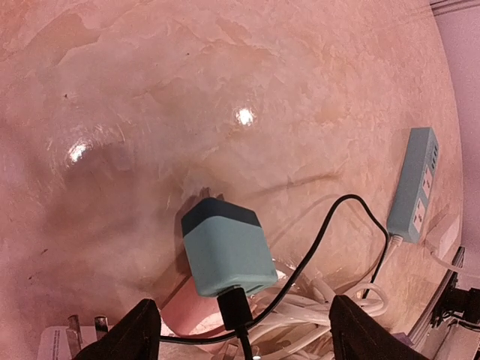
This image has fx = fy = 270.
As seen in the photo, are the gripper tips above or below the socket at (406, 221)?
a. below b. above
a
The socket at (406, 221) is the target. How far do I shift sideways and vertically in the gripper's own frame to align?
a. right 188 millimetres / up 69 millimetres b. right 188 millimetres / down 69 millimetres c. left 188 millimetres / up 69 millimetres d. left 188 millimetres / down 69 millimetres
b
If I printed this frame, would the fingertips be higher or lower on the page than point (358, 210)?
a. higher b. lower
b
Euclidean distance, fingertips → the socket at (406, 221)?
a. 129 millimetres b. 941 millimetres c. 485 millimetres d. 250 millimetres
d
